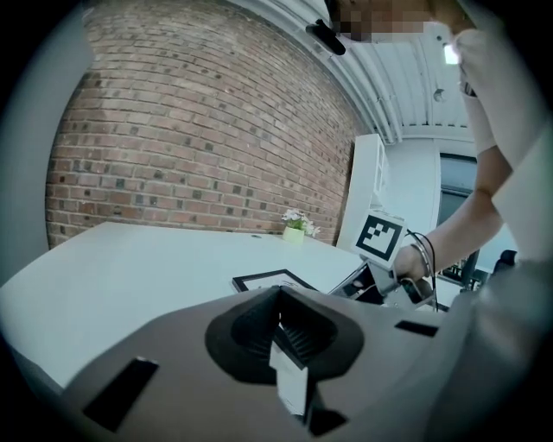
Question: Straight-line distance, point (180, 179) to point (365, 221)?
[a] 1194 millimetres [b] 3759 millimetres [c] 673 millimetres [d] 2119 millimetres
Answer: [c] 673 millimetres

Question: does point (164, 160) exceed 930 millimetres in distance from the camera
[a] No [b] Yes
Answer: [a] No

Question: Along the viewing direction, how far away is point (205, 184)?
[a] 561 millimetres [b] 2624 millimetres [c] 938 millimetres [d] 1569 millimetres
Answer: [a] 561 millimetres

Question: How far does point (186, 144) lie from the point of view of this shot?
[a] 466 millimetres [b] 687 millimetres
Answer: [a] 466 millimetres

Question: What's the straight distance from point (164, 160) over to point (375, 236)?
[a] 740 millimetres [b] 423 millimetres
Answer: [a] 740 millimetres

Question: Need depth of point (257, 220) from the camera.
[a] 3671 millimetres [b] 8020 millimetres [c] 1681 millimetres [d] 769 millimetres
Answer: [d] 769 millimetres

